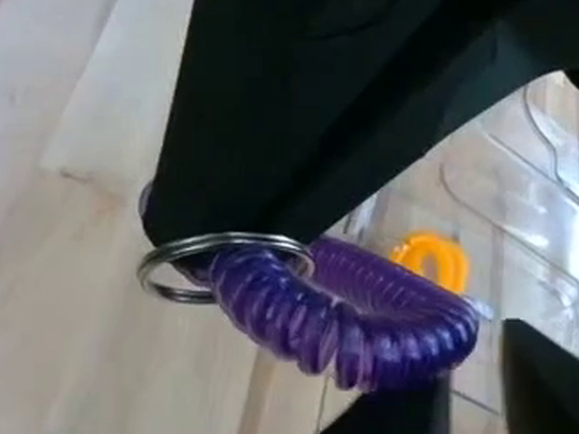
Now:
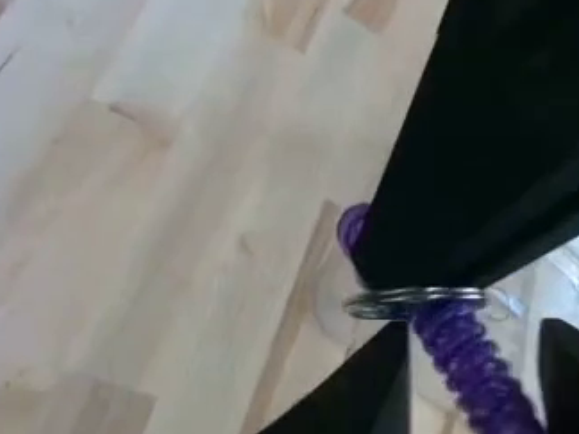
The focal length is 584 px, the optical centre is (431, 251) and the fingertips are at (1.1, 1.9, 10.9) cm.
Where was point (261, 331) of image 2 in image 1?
[236, 374]
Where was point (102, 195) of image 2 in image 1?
[62, 258]
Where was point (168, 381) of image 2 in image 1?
[151, 433]
